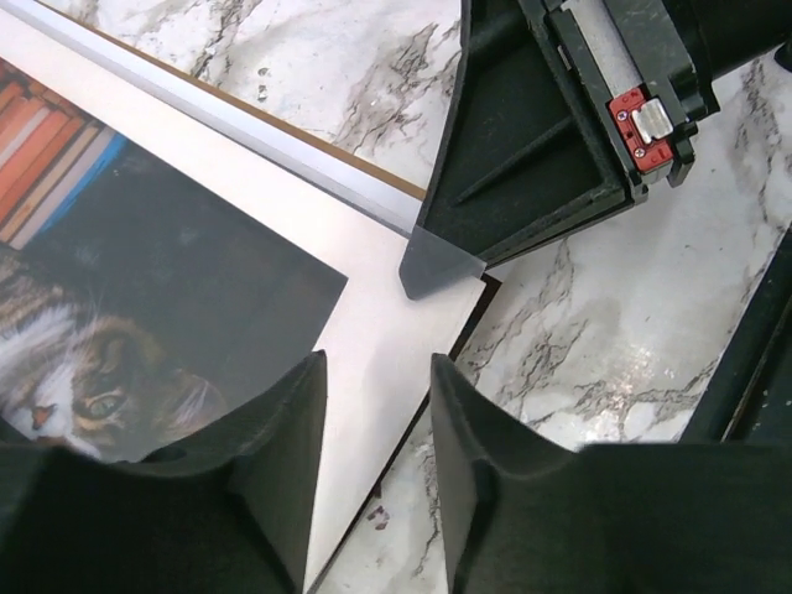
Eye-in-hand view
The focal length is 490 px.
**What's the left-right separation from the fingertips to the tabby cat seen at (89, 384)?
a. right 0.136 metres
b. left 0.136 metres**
b. left 0.136 metres

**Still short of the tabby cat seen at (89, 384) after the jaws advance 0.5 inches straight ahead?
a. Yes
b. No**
a. Yes

